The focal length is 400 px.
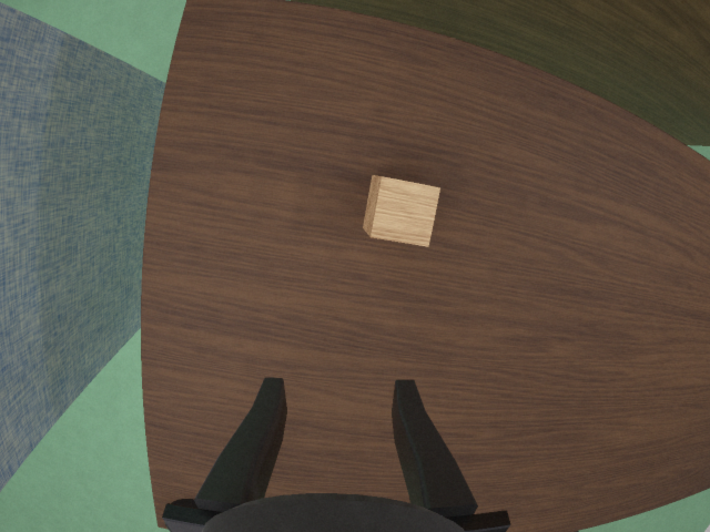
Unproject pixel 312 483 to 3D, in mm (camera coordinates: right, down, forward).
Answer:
(-52, 271, 441)

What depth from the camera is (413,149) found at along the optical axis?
1.164 feet

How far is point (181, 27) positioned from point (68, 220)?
47.5cm

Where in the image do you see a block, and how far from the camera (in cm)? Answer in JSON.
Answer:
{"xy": [401, 211], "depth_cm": 31.8}

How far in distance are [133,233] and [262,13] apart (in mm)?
783

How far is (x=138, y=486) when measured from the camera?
4.594 ft

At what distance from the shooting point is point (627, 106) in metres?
1.130

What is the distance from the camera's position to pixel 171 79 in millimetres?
313

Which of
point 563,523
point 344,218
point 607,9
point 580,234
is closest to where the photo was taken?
point 344,218

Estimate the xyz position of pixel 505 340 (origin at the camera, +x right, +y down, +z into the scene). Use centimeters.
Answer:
(16.8, 8.3, 41.7)

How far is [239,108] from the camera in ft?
1.078

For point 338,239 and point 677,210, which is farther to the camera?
point 677,210

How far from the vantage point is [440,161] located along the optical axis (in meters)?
0.360

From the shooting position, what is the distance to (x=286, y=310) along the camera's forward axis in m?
0.381

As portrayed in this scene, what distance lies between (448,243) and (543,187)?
0.120 m

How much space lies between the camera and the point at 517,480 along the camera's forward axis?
48.3cm

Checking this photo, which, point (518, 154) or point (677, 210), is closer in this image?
point (518, 154)

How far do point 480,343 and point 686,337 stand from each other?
383 millimetres
